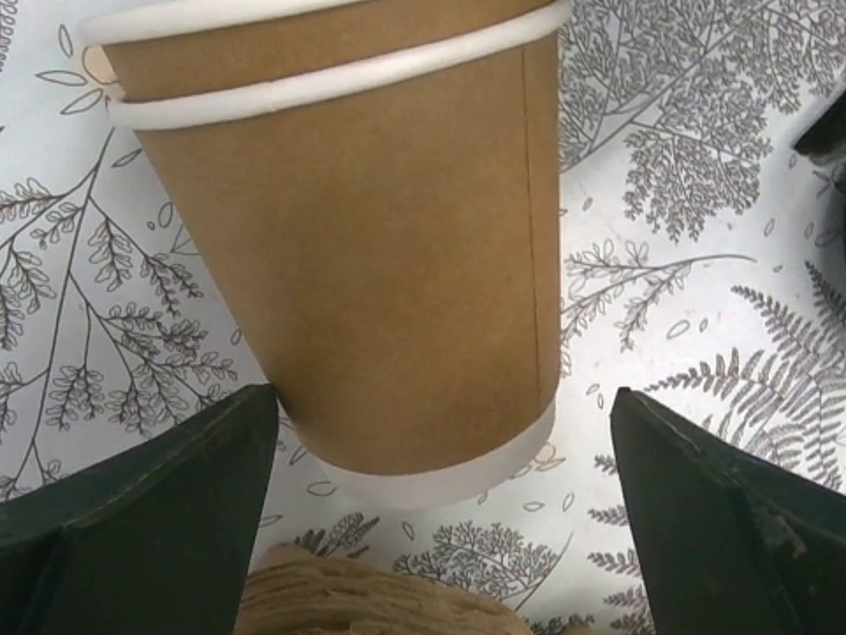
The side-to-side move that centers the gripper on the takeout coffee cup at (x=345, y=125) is 1.4 cm to the left.
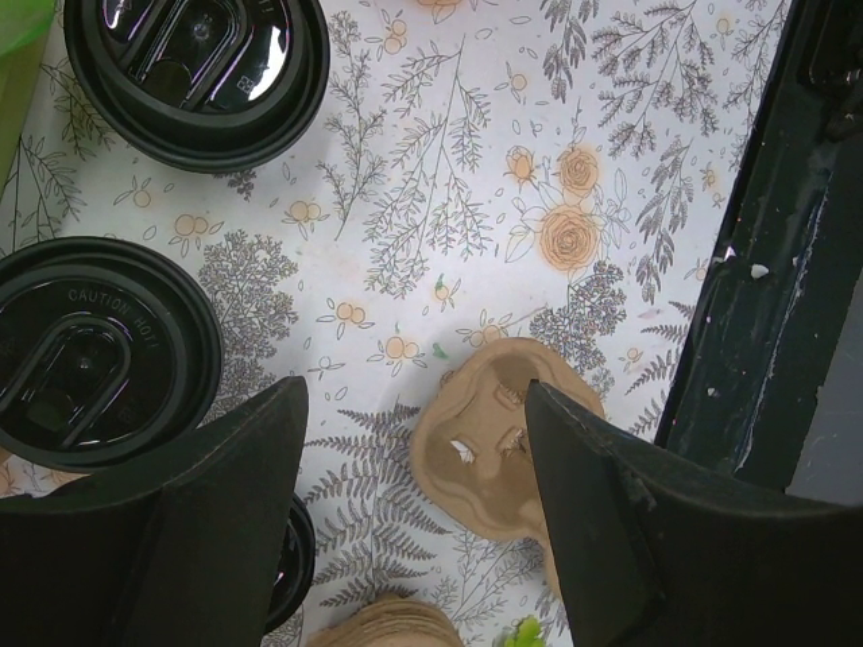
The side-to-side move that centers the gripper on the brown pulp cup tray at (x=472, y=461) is 3.3 cm to the right.
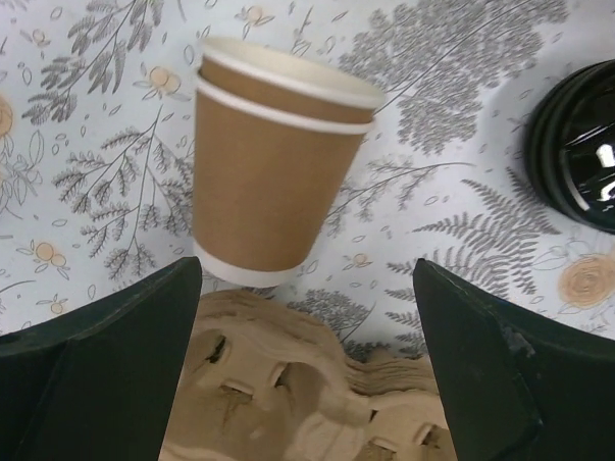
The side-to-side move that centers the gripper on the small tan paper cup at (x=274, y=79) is 1.2 cm to the left.
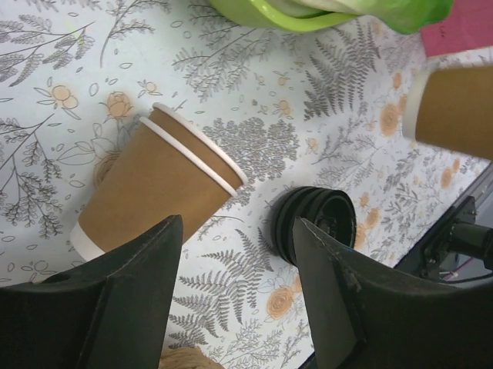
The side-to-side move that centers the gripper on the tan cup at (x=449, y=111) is 16.3 cm to the right.
